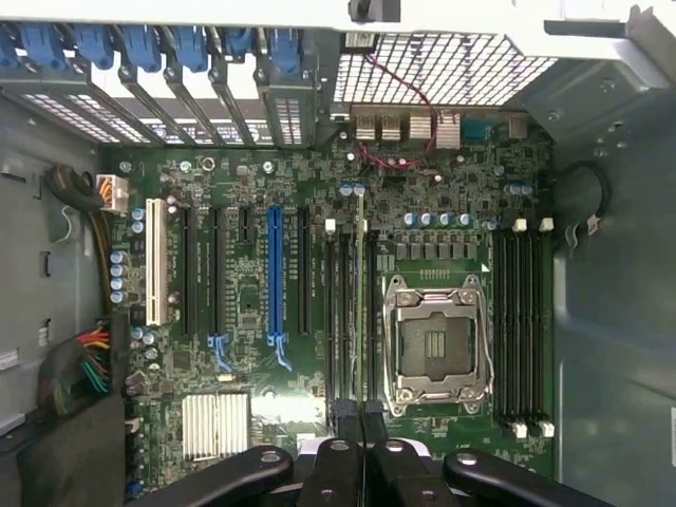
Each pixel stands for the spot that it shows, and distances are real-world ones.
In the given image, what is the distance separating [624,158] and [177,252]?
291mm

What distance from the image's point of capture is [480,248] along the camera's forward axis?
0.31 meters

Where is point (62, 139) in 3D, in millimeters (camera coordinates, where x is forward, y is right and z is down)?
(247, -165, -71)

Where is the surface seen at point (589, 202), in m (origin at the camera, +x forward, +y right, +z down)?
(0.271, 0.166, -0.037)

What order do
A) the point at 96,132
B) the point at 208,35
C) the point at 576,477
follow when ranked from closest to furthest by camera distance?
the point at 208,35, the point at 96,132, the point at 576,477

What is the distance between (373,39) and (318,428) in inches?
9.93

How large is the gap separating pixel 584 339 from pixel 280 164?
24.4 centimetres

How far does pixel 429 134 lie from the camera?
279 millimetres

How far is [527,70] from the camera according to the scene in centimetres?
21.9

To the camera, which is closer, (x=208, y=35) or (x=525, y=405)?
(x=208, y=35)

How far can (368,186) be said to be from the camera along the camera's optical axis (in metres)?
0.30

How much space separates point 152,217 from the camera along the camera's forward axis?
28.2 centimetres

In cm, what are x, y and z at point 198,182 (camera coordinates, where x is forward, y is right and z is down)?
(29.7, -9.9, -5.4)

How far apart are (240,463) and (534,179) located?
30.1 cm

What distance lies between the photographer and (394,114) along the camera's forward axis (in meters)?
0.28

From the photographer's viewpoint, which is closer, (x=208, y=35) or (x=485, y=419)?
(x=208, y=35)

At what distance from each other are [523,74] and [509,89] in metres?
0.02

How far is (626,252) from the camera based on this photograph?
23.9 cm

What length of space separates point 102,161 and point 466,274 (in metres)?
0.27

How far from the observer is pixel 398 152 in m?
0.30

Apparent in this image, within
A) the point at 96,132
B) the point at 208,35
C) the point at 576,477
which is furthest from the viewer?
the point at 576,477

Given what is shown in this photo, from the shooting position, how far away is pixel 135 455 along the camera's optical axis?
0.29 m

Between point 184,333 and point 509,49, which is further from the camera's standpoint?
point 184,333
